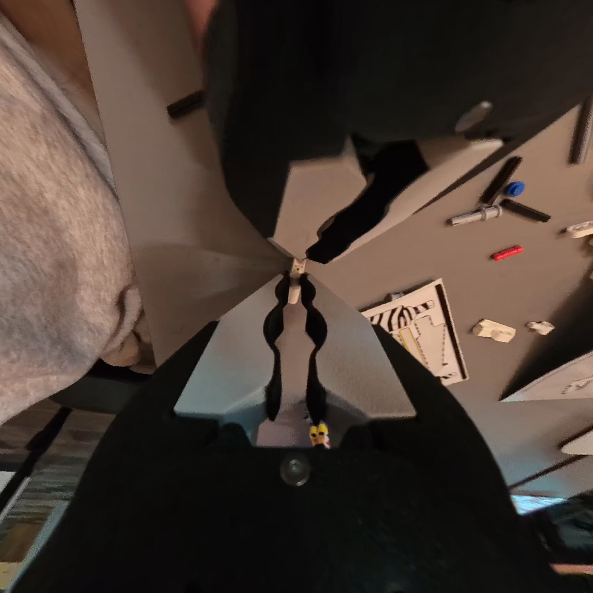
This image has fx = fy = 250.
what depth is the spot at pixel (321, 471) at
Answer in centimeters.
5.0
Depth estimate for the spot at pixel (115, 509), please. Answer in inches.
1.7
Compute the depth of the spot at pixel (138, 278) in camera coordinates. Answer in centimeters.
17.0
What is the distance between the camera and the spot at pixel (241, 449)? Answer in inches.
2.1
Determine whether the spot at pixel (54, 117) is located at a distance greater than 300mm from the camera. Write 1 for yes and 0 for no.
0
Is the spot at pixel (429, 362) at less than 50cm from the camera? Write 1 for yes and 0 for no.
1
